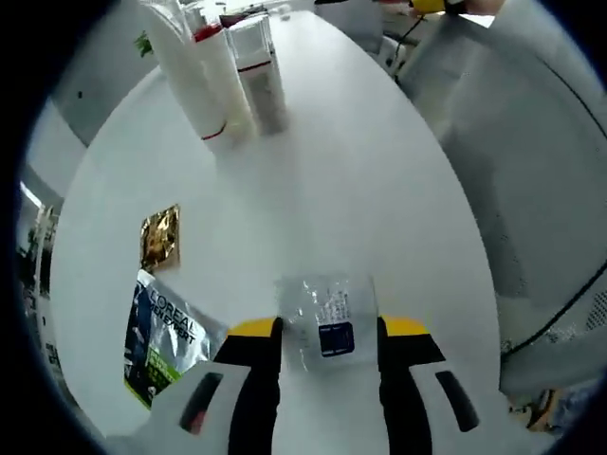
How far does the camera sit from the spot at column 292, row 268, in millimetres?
Approximately 138 millimetres.

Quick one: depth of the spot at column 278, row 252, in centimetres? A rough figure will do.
The depth is 14 centimetres.

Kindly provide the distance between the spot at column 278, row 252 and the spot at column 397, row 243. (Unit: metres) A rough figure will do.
Roughly 0.09 metres in a straight line.

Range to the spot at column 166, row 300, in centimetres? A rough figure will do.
13 centimetres or so.

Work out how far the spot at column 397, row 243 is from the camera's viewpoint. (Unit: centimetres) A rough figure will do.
The spot at column 397, row 243 sits about 14 centimetres away.

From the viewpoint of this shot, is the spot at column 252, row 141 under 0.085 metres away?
no

